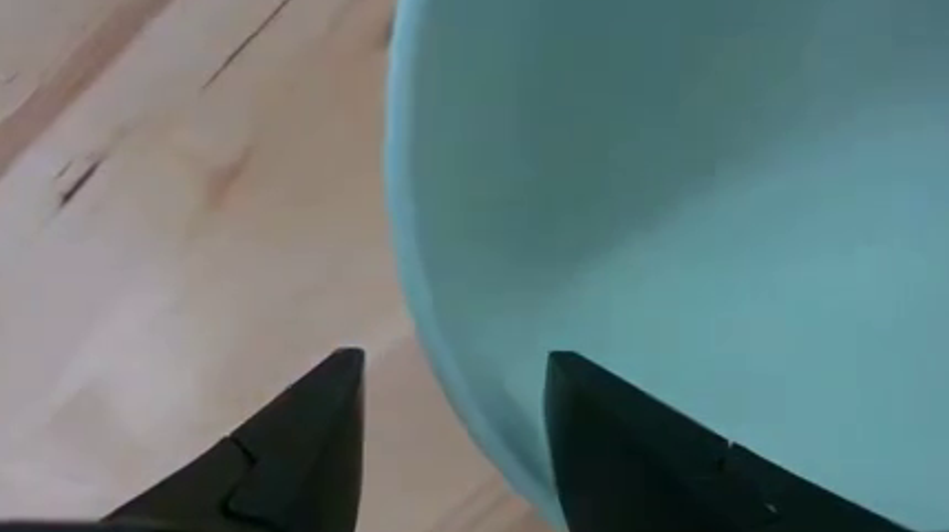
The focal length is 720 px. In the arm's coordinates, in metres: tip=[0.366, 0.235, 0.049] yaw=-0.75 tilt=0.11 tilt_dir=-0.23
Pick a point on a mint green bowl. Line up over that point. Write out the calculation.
Mint green bowl: pixel (747, 89)
Where the gripper would land: (421, 265)
Offset right in the picture: about 0.069 m
Offset up in the picture: about 0.041 m
Picture right, in the arm's axes = (cos(yaw), sin(yaw)) = (cos(-0.75), sin(-0.75)) = (0.732, -0.682)
Picture up, in the arm's axes = (-sin(yaw), cos(yaw)) = (0.682, 0.732)
Move = offset right * picture right + offset up * picture up = 0.069 * (0.732, -0.682) + 0.041 * (0.682, 0.732) = (0.078, -0.017) m
Goal = tip + move = (0.366, 0.235) + (0.078, -0.017) = (0.444, 0.218) m
Distance to move = sqrt(0.078^2 + (-0.017)^2) = 0.080 m
Lined up already (within 0.02 m)? 0.080 >= 0.02, so no
